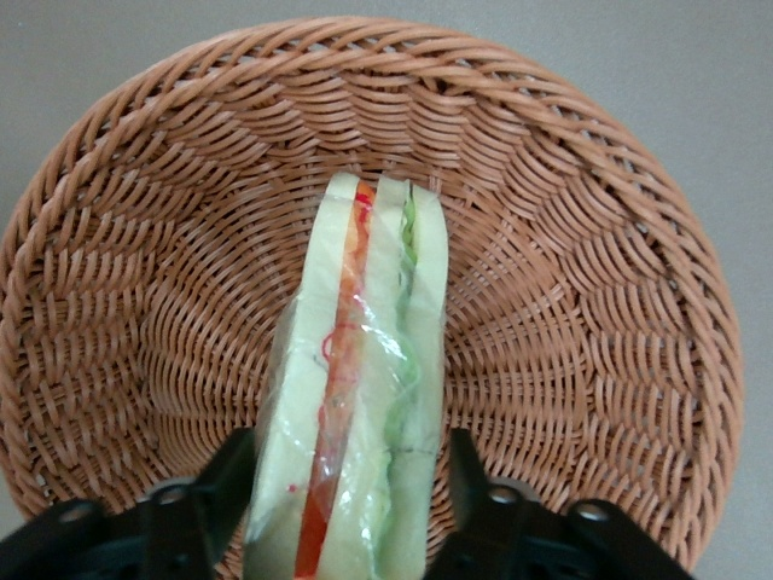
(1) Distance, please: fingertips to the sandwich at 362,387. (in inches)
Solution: 1.6 in
